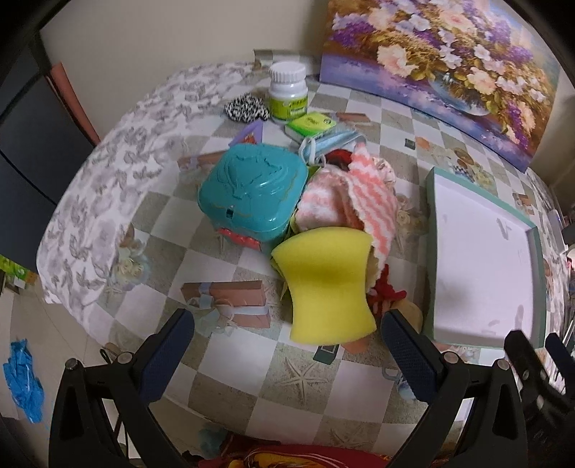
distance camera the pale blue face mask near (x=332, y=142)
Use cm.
24.8

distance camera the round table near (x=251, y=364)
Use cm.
19.4

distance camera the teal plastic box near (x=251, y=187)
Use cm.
16.4

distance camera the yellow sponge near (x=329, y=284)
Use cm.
16.6

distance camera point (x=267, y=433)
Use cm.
16.3

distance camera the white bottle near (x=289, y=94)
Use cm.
25.5

